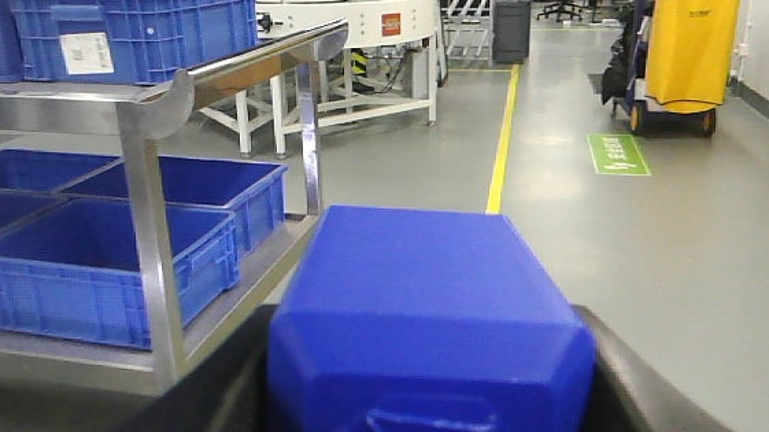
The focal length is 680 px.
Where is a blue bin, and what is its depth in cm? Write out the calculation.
Position in the image: (431, 357)
Opposite edges: (268, 370), (590, 377)
Size in the image = sqrt((590 - 268)^2 + (377 - 370)^2) = 322 px
Actual size: about 4.3 cm
Distance = focal length * actual size / size in the image = 680 * 4.3 / 322 = 9.1 cm
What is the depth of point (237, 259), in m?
1.59
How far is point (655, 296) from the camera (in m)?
2.28
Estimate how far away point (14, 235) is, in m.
1.44
